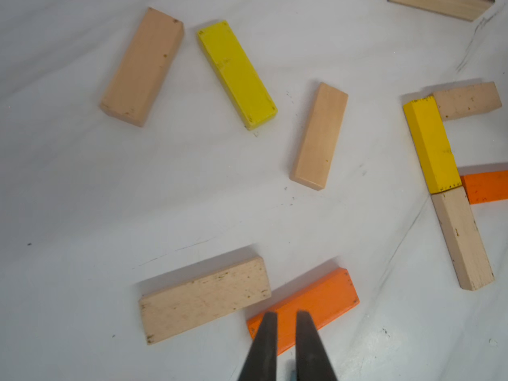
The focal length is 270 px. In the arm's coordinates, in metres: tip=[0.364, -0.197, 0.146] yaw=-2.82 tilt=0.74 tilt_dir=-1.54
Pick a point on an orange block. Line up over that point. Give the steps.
Orange block: pixel (327, 299)
Spot straight below the gripper: (248, 283)
Gap right in the picture ≈ 0.063 m
Gap up in the picture ≈ -0.014 m
Picture right, in the arm's axes = (cos(yaw), sin(yaw)) = (cos(-2.82), sin(-2.82)) = (-0.949, -0.316)
Picture up, in the arm's axes = (-sin(yaw), cos(yaw)) = (0.316, -0.949)
Move = gap right * picture right + gap up * picture up = 0.063 * (-0.949, -0.316) + (-0.014) * (0.316, -0.949) = (-0.064, -0.007) m
New position = tip + move = (0.364, -0.197) + (-0.064, -0.007) = (0.300, -0.204) m
Distance to move = sqrt((-0.064)^2 + (-0.007)^2) = 0.064 m
Lined up already (within 0.02 m)? 0.064 >= 0.02, so no
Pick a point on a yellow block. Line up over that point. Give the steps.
Yellow block: pixel (232, 66)
Spot straight below the gripper: (248, 283)
Gap right in the picture ≈ -0.018 m
Gap up in the picture ≈ 0.164 m
Picture right, in the arm's axes = (cos(yaw), sin(yaw)) = (cos(-2.82), sin(-2.82)) = (-0.949, -0.316)
Picture up, in the arm's axes = (-sin(yaw), cos(yaw)) = (0.316, -0.949)
Move = gap right * picture right + gap up * picture up = -0.018 * (-0.949, -0.316) + 0.164 * (0.316, -0.949) = (0.069, -0.150) m
New position = tip + move = (0.364, -0.197) + (0.069, -0.150) = (0.433, -0.347) m
Distance to move = sqrt(0.069^2 + (-0.150)^2) = 0.165 m
Lined up already (within 0.02 m)? 0.165 >= 0.02, so no
